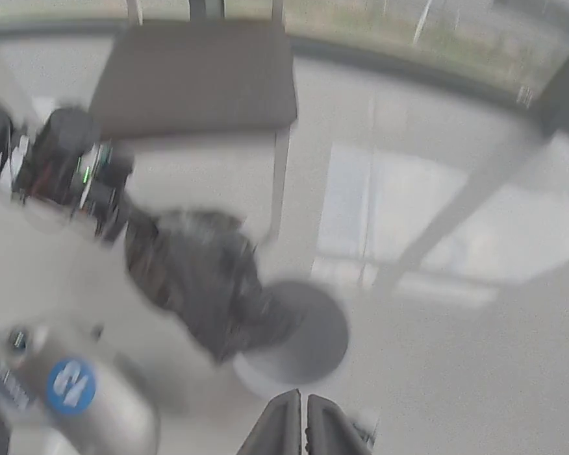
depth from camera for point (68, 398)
47.8 centimetres
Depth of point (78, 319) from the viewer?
78.5 centimetres
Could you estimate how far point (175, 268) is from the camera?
45.7 centimetres
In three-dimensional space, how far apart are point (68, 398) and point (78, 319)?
35.3 centimetres
